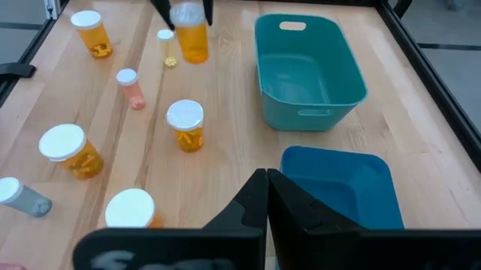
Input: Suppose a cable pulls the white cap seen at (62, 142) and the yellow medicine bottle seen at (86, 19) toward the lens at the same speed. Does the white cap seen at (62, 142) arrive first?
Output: yes
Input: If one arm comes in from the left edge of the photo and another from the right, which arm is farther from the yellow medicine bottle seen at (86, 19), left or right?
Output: right
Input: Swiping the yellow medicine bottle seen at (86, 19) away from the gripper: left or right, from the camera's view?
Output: left
